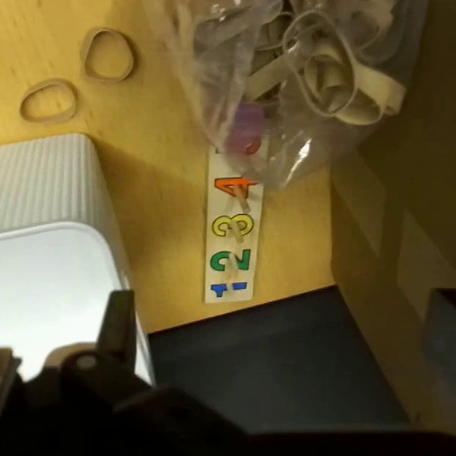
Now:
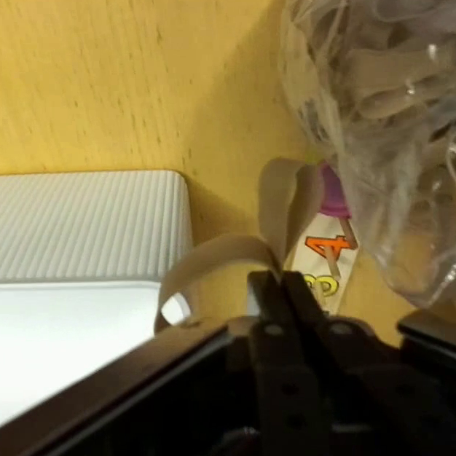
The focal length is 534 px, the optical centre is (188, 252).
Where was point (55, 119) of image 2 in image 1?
out of view
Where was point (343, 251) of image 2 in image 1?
[251, 188]
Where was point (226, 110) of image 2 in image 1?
[116, 66]
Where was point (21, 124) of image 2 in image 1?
out of view
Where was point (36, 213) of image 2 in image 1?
out of view
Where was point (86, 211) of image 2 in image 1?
out of view
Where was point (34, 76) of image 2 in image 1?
out of view
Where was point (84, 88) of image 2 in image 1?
out of view
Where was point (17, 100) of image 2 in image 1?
out of view
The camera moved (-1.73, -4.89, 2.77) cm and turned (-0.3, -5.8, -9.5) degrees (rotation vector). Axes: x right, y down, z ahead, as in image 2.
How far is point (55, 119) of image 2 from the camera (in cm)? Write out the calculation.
In image 1: out of view, so can't triangulate
Estimated depth ≈ 42.5 cm
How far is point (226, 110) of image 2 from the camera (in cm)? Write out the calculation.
In image 1: (116, 66)
Lens distortion: small
Corrected for the turn = (116, 66) rotated by (0.3, 5.8, 9.5) degrees = (202, 59)
Parallax in y = 59 - 110 = -51 px
Pixels from centre = 59 - 252 = -193 px
Depth = (focal length × move down - pixels from centre × move ahead) / parallax = (534 × (-4.89) - (-193) × 2.77) / (-51) = (-2611.26 - (-534.61)) / (-51) = -2076.65 / (-51) = 40.7 cm
